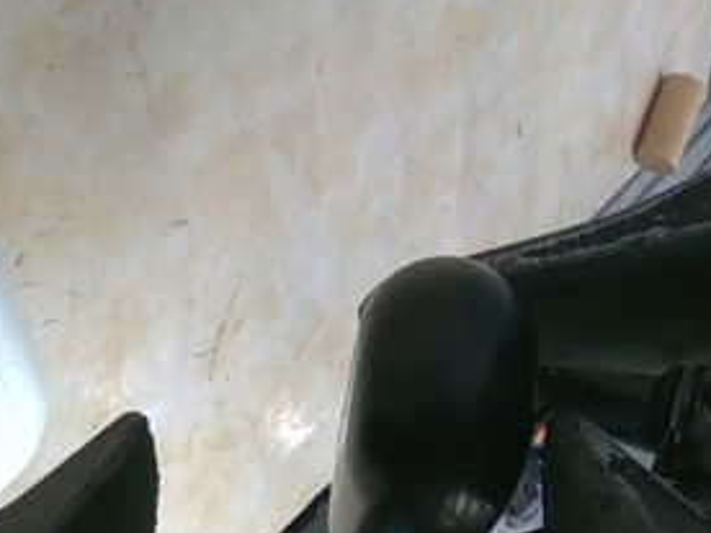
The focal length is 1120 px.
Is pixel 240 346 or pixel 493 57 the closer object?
pixel 240 346

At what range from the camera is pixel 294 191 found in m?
0.34

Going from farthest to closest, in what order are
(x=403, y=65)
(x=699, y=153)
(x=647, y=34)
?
(x=699, y=153) → (x=647, y=34) → (x=403, y=65)

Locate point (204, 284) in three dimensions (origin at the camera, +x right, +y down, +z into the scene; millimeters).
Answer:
(-42, 5, 309)

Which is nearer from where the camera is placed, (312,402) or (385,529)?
(385,529)

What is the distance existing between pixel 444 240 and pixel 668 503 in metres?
0.33

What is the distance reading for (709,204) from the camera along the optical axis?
161mm

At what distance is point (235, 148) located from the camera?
305mm

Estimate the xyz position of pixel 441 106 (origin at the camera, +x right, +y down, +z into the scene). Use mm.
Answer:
(31, -57, 403)

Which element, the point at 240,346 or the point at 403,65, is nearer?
the point at 240,346

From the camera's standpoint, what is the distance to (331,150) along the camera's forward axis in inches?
13.71

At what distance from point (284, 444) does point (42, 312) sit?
13.2 cm

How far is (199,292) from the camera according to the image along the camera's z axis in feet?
1.01

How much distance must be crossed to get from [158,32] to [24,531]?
186mm

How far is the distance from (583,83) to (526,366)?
0.40 metres

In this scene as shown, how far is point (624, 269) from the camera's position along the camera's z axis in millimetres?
163

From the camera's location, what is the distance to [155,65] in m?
0.27

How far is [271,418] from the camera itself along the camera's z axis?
0.36 metres

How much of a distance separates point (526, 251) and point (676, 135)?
479 millimetres

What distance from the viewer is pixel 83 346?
27.3 cm

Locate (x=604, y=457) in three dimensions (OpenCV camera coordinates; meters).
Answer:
(0.028, 0.021, 0.125)

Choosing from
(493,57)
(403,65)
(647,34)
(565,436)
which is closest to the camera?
(565,436)

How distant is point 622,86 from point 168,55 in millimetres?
346
